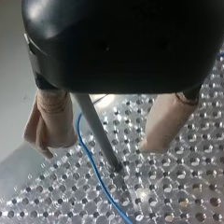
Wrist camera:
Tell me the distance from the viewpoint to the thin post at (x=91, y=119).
around 24.4 cm
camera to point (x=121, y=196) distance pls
around 29.2 cm
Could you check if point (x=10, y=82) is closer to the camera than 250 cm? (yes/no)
yes
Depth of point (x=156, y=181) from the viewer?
around 29.4 cm
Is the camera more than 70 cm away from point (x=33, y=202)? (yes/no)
no
